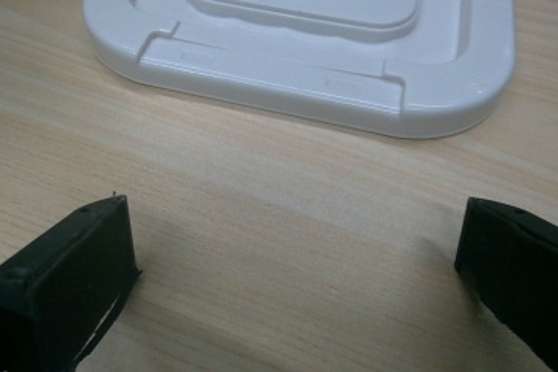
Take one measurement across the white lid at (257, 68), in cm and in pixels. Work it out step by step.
Actual span ≈ 14.5 cm
Edge pixels: (110, 68), (512, 68)
Span in the image = 512 − 110 = 402 px
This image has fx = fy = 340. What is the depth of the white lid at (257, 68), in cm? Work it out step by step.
Distance from the camera = focal length × actual span ÷ span in the image = 340 × 14.5 ÷ 402 = 12.3 cm
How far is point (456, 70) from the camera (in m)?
0.12
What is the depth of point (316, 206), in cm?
10.5
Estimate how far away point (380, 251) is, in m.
0.10
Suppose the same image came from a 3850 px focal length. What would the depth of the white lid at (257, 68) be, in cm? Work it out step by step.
Distance from the camera = focal length × actual span ÷ span in the image = 3850 × 14.5 ÷ 402 = 138.9 cm
